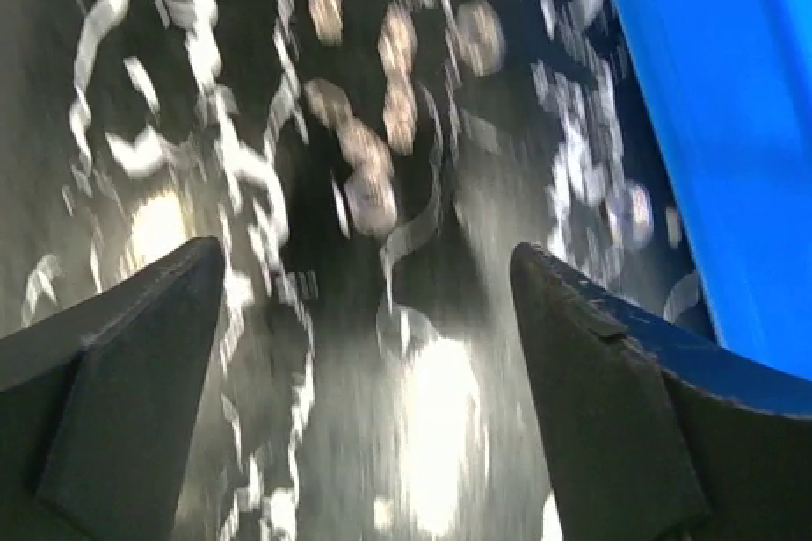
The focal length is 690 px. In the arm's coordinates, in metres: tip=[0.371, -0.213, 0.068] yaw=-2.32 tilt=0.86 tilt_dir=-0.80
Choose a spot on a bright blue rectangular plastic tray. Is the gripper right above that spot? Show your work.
Bright blue rectangular plastic tray: pixel (781, 16)
Where the gripper would land: (356, 239)
Offset right in the picture ≈ 0.075 m
Offset up in the picture ≈ 0.050 m
Picture right, in the arm's axes = (cos(yaw), sin(yaw)) = (cos(-2.32), sin(-2.32)) = (-0.681, -0.732)
Picture up, in the arm's axes = (-sin(yaw), cos(yaw)) = (0.732, -0.681)
Move = offset right × picture right + offset up × picture up = 0.075 × (-0.681, -0.732) + 0.050 × (0.732, -0.681) = (-0.014, -0.089) m
Target = tip + move = (0.371, -0.213) + (-0.014, -0.089) = (0.357, -0.302) m
Length of the move = √((-0.014)² + (-0.089)²) = 0.090 m
Lined up (within 0.02 m)? 0.090 ≥ 0.02, so no
